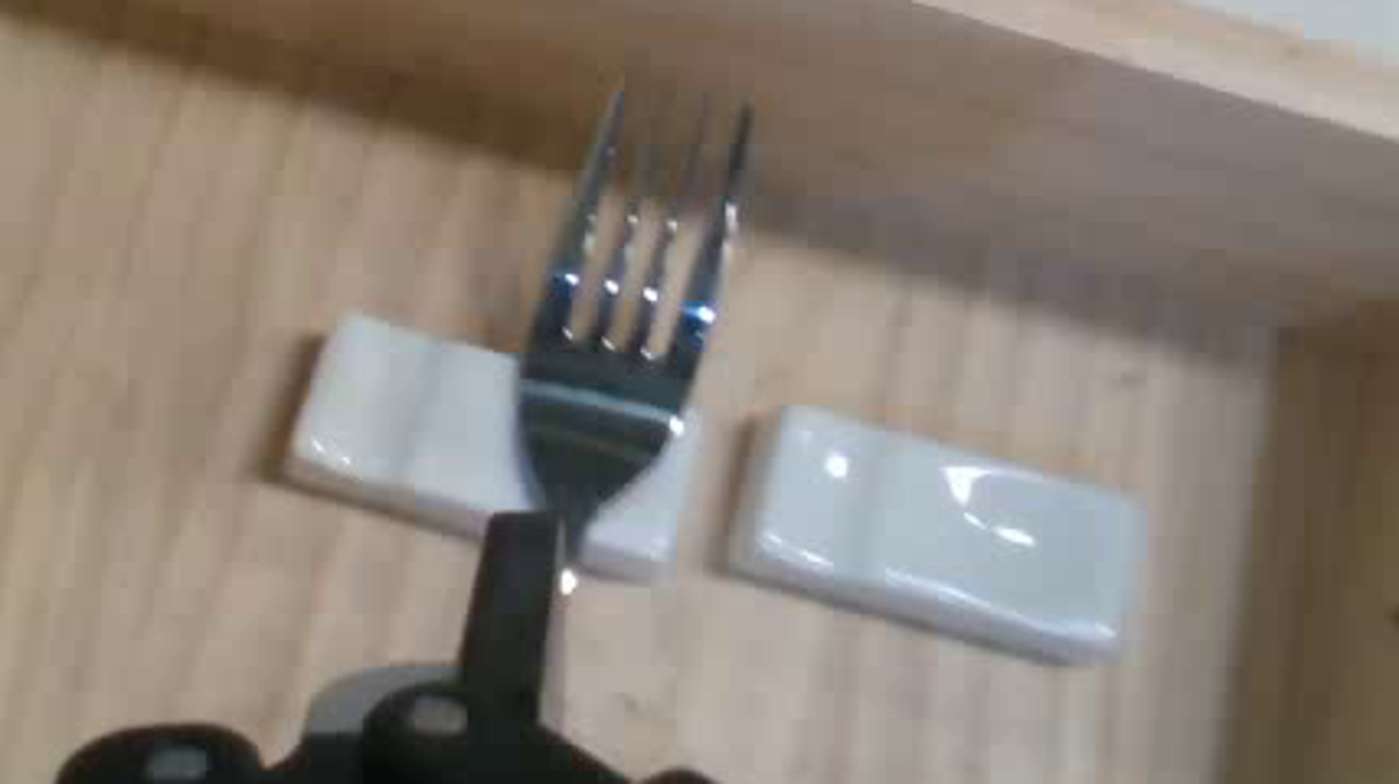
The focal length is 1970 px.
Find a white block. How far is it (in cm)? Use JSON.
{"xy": [910, 527], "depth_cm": 38.7}
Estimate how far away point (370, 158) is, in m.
0.411
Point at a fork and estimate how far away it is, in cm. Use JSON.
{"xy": [599, 387], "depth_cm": 37.6}
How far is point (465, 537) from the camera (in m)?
0.385
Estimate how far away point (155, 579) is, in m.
0.376
